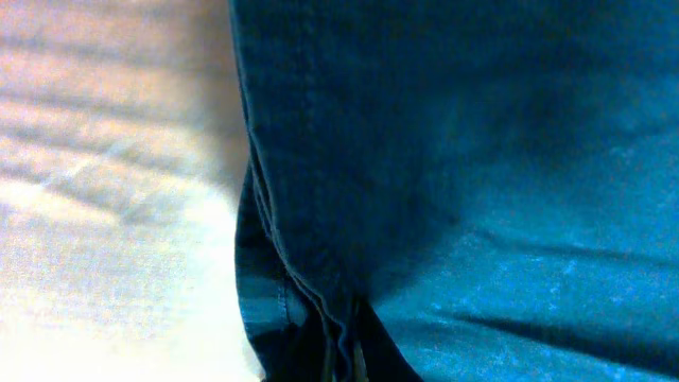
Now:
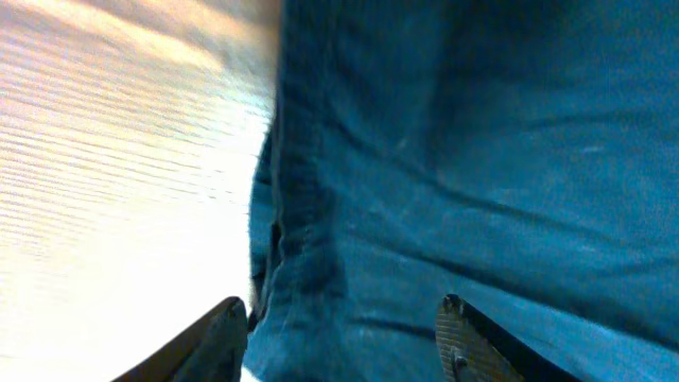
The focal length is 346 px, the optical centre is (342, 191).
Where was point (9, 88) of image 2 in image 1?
out of view
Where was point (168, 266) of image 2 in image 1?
out of view
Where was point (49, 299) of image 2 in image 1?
out of view
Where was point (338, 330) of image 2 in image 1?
out of view
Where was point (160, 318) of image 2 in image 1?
out of view
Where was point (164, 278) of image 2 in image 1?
out of view
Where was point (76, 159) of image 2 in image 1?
out of view
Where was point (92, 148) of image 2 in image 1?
out of view
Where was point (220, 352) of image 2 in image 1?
on the gripper
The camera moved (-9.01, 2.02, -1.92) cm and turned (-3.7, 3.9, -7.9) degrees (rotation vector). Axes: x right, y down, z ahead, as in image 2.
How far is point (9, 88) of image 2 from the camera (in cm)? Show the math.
Match in image 1: out of view, so can't triangulate
Depth ≈ 11.7 cm
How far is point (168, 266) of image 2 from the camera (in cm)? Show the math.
Match in image 1: out of view, so can't triangulate
Depth ≈ 15.6 cm
